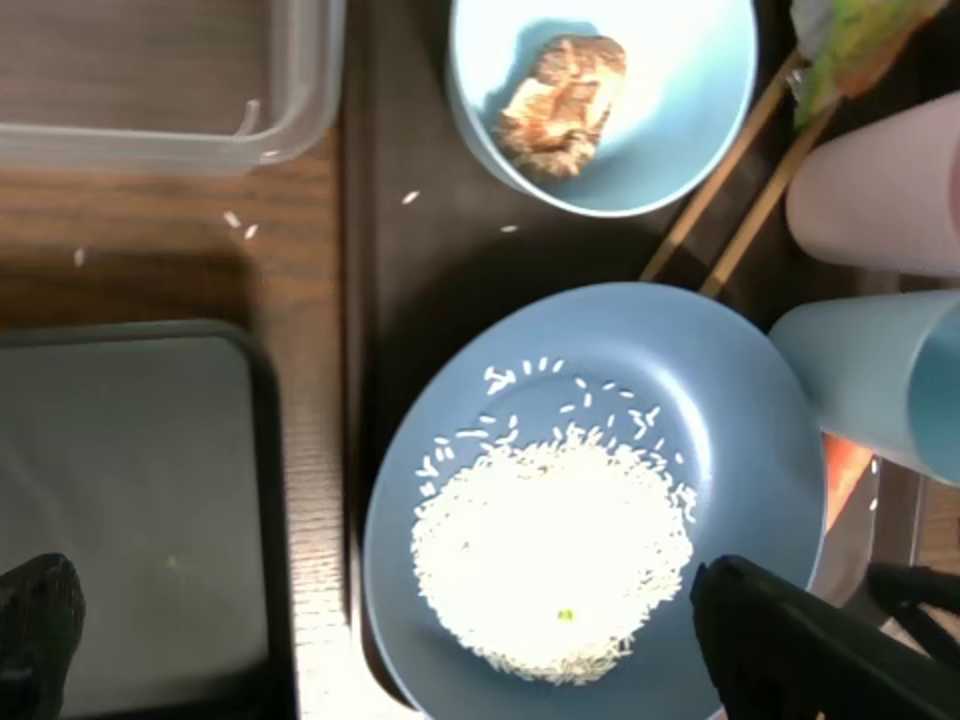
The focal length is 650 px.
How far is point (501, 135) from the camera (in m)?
0.258
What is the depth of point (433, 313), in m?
0.276
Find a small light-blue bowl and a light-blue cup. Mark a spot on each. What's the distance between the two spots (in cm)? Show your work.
Small light-blue bowl: at (689, 39), depth ≈ 25.8 cm
Light-blue cup: at (911, 361), depth ≈ 23.2 cm
Gap across the image ≈ 14.6 cm
Depth gap = 25.8 − 23.2 = 2.6 cm
Straight-line distance = √(gap across the image² + depth gap²) = √(14.6² + 2.6²) = 14.8 cm
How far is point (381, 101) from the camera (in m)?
0.260
